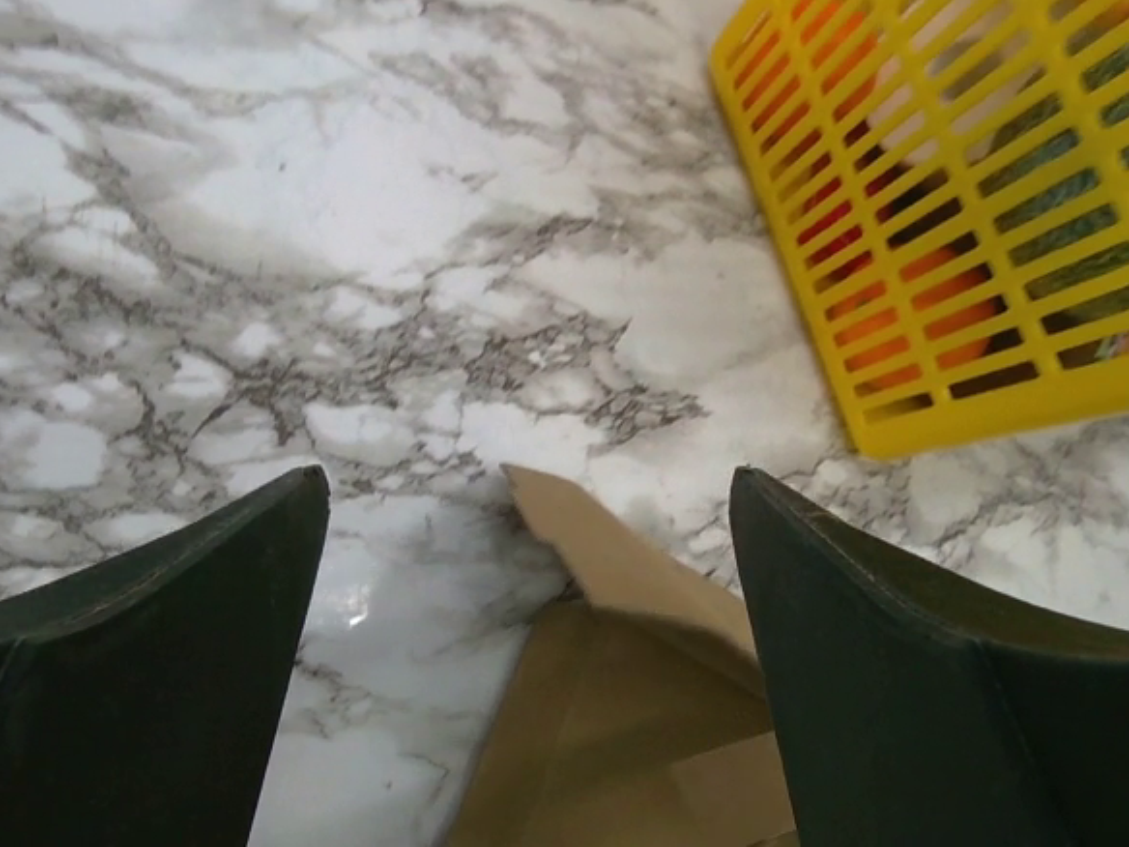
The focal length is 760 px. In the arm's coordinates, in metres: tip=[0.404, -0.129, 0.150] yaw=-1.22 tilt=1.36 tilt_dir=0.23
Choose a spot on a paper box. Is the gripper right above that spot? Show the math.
Paper box: at (633, 739)
Spot straight below the gripper: (350, 597)
Offset right in the picture ≈ 0.110 m
Offset up in the picture ≈ -0.041 m
Picture right, in the arm's axes = (cos(yaw), sin(yaw)) = (cos(-1.22), sin(-1.22)) = (0.344, -0.939)
Picture up, in the arm's axes = (-sin(yaw), cos(yaw)) = (0.939, 0.344)
Move = offset right × picture right + offset up × picture up = 0.110 × (0.344, -0.939) + (-0.041) × (0.939, 0.344) = (-0.001, -0.117) m
Target = tip + move = (0.404, -0.129) + (-0.001, -0.117) = (0.403, -0.246) m
Distance to move = √((-0.001)² + (-0.117)²) = 0.117 m
Lined up (within 0.02 m)? 0.117 ≥ 0.02, so no
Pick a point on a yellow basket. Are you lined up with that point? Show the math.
Yellow basket: at (946, 91)
Spot straight below the gripper: (350, 597)
Offset right in the picture ≈ 0.191 m
Offset up in the picture ≈ 0.206 m
Picture right, in the arm's axes = (cos(yaw), sin(yaw)) = (cos(-1.22), sin(-1.22)) = (0.344, -0.939)
Picture up, in the arm's axes = (-sin(yaw), cos(yaw)) = (0.939, 0.344)
Move = offset right × picture right + offset up × picture up = 0.191 × (0.344, -0.939) + 0.206 × (0.939, 0.344) = (0.259, -0.108) m
Target = tip + move = (0.404, -0.129) + (0.259, -0.108) = (0.663, -0.237) m
Distance to move = √(0.259² + (-0.108)²) = 0.281 m
Lined up (within 0.02 m)? 0.281 ≥ 0.02, so no
